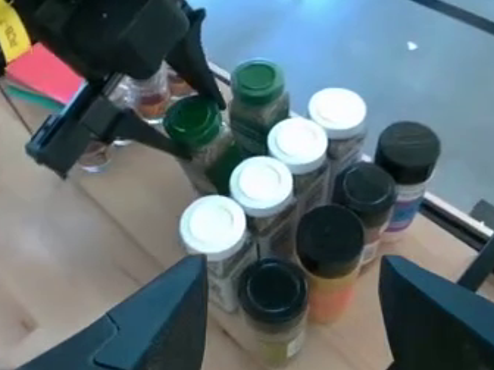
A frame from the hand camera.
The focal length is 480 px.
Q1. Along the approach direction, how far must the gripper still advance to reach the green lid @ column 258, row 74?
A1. 30.9 centimeters

